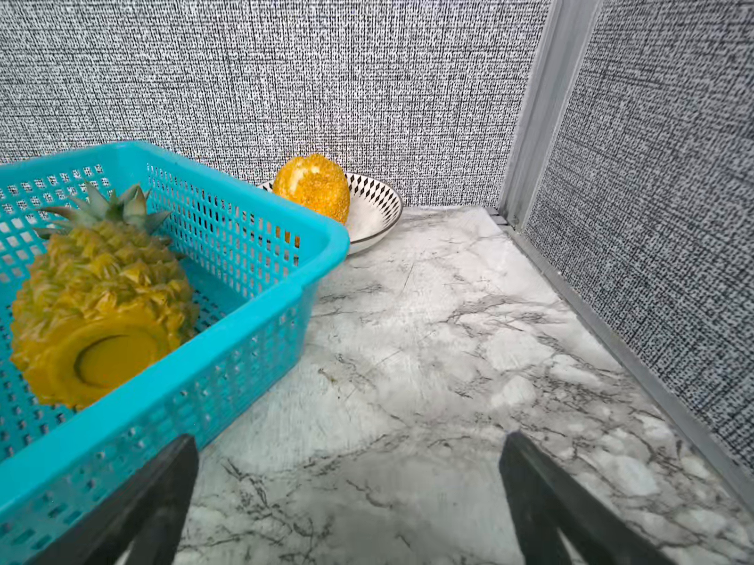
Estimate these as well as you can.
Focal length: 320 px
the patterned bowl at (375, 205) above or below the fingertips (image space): Above
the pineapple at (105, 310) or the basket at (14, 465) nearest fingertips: The basket
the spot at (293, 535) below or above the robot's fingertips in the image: Below
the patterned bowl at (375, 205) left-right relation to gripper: Right
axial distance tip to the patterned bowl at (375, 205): 36 centimeters
